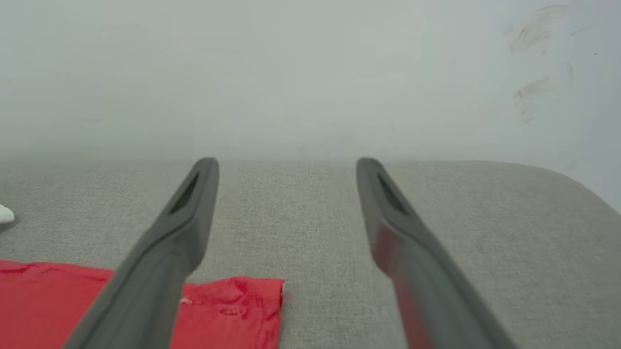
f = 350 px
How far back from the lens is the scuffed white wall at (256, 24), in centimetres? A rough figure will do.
49 centimetres

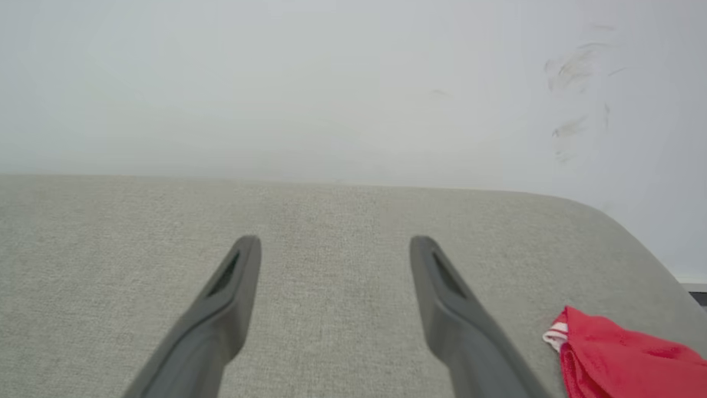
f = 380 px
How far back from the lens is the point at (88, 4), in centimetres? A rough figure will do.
53 centimetres

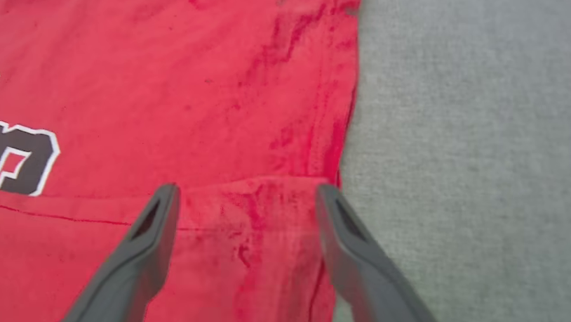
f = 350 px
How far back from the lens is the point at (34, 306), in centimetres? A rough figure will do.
13 centimetres

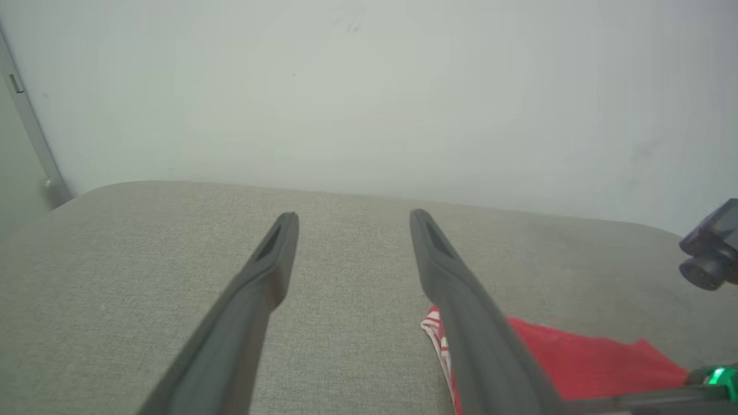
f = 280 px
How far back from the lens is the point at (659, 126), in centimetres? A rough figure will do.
64 centimetres

